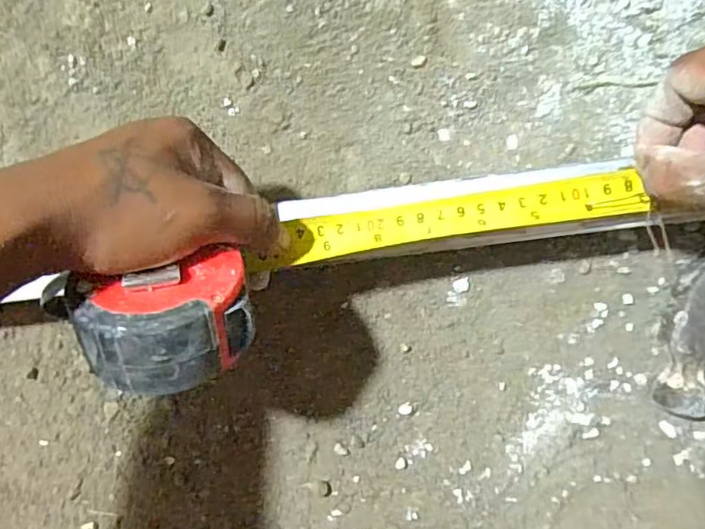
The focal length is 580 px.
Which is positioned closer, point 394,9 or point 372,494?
point 394,9

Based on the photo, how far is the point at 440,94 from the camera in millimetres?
324

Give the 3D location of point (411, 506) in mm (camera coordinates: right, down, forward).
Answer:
(36, 148, 358)

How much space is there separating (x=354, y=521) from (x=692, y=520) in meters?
0.20

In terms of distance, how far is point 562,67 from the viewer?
0.32 meters

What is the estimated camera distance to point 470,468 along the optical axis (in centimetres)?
35.2

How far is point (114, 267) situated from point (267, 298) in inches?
5.04

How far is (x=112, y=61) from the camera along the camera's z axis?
1.082 feet

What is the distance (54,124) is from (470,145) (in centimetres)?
24.6

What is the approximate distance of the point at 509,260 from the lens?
33.6 centimetres

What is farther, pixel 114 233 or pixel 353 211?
pixel 353 211

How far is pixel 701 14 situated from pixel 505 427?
9.68 inches

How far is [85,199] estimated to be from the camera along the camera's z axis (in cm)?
20.4

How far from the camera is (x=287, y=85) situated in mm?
328

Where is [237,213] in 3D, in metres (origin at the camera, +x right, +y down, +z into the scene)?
(-0.048, -0.021, 0.239)

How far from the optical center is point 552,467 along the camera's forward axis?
351 millimetres

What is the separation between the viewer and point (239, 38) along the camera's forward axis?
325 mm

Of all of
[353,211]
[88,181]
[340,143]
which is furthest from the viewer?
[340,143]

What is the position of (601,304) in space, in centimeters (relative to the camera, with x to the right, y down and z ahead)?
(13.9, 2.2, 33.8)

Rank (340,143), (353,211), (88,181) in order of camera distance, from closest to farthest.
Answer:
(88,181), (353,211), (340,143)

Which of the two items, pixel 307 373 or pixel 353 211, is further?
pixel 307 373

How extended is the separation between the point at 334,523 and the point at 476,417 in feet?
0.36

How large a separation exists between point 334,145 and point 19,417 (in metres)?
0.27
